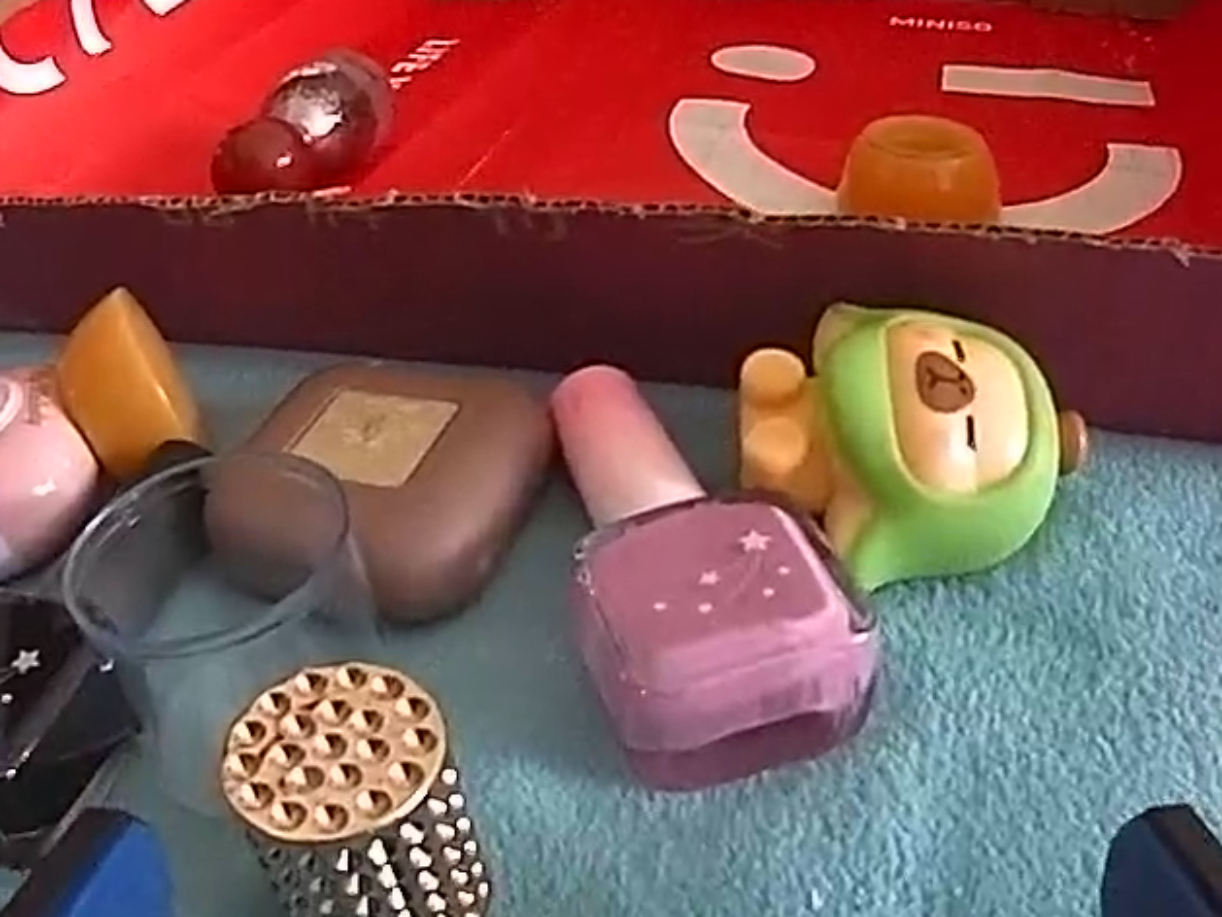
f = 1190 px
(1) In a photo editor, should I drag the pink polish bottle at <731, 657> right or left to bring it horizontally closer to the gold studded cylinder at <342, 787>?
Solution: left
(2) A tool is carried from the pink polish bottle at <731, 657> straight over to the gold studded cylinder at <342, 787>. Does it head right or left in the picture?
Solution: left
